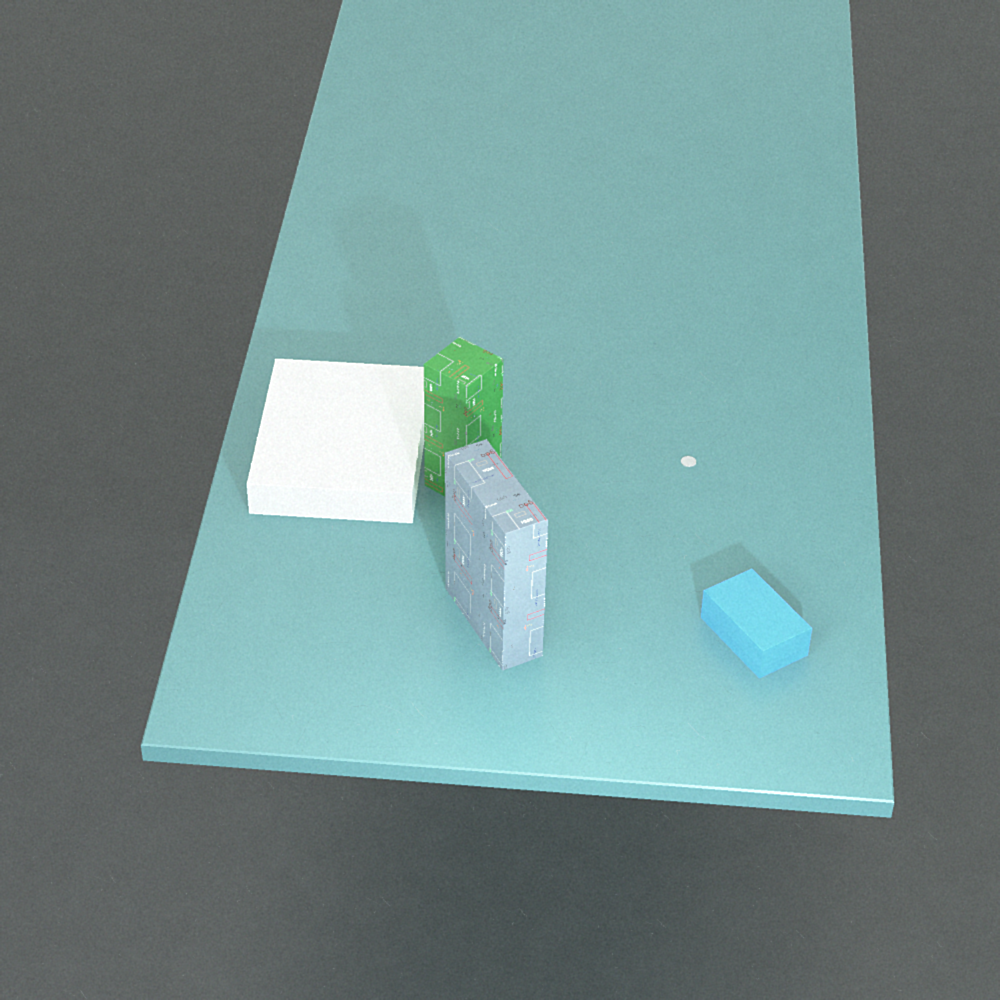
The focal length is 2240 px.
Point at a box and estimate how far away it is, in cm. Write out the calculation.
Position in the image: (756, 623)
Opposite edges: (719, 584), (793, 661)
Apparent size = √((793 − 719)² + (661 − 584)²) = 107 px
True size ≈ 12.9 cm
Distance from the camera = focal length × true size ÷ apparent size = 2240 × 12.9 ÷ 107 = 270.1 cm
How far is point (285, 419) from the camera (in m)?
2.927
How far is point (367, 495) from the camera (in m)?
2.833
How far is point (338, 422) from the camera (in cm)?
292.5
